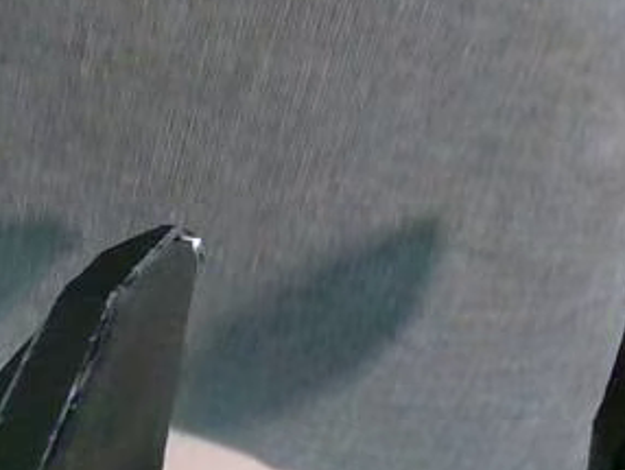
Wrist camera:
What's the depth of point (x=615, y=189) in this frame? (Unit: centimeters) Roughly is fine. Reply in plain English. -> The depth of point (x=615, y=189) is 18 centimeters.
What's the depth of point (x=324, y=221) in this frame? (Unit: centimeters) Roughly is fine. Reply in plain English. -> The depth of point (x=324, y=221) is 16 centimeters.
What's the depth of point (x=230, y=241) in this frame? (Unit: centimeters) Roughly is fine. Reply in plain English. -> The depth of point (x=230, y=241) is 16 centimeters.
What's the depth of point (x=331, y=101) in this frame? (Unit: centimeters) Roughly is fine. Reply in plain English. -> The depth of point (x=331, y=101) is 15 centimeters.
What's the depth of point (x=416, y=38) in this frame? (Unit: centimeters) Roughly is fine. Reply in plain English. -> The depth of point (x=416, y=38) is 15 centimeters.
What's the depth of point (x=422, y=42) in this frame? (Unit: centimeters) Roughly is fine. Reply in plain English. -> The depth of point (x=422, y=42) is 15 centimeters.
